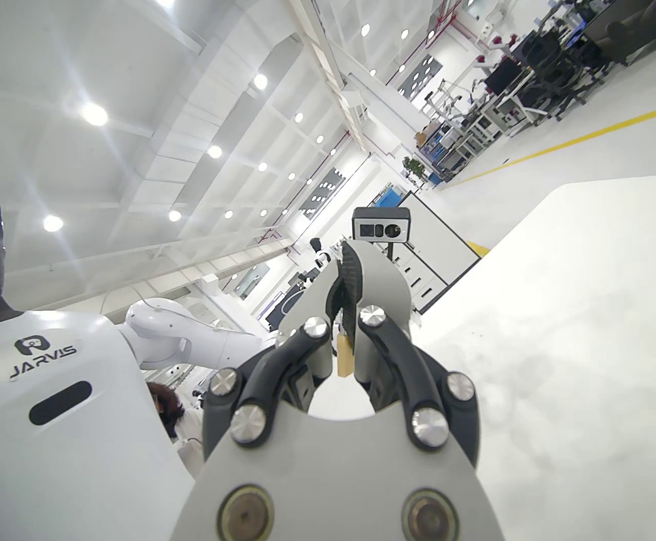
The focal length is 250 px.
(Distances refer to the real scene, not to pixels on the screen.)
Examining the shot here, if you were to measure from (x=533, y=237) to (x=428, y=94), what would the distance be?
7469 mm

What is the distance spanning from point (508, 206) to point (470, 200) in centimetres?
135.9

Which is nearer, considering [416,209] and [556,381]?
[556,381]

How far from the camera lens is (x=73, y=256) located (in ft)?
10.655

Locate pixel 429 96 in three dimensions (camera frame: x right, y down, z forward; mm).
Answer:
(2581, -4194, 6027)

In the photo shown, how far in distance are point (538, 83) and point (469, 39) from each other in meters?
3.694

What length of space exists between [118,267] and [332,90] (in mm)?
5410

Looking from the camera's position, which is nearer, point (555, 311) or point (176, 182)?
point (555, 311)

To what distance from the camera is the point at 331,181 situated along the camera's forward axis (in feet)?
22.199

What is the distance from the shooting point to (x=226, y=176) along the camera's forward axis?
14.908 ft

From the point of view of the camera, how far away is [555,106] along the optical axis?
3.276m

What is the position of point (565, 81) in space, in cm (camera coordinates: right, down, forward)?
(325.5, -246.4, 298.8)

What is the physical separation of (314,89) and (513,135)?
159.50 inches

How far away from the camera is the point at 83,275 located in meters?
3.550

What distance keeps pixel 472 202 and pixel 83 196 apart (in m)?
5.367

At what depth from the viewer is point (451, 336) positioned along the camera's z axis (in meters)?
0.468

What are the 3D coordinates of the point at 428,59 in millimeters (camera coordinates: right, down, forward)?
(2607, -5255, 6046)

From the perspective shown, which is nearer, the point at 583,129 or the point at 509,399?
the point at 509,399

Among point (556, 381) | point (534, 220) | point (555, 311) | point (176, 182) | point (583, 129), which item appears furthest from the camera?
point (176, 182)

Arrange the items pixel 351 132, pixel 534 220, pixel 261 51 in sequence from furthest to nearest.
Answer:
pixel 351 132
pixel 261 51
pixel 534 220

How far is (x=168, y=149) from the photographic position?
3201 mm

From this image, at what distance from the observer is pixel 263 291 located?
6.514 meters

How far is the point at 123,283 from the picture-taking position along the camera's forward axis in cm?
431.0
